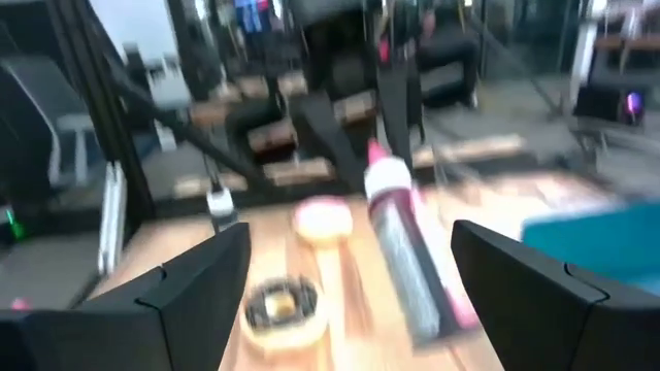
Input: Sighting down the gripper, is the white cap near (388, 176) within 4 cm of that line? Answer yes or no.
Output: yes
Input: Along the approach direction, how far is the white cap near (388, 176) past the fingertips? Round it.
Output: 8 cm
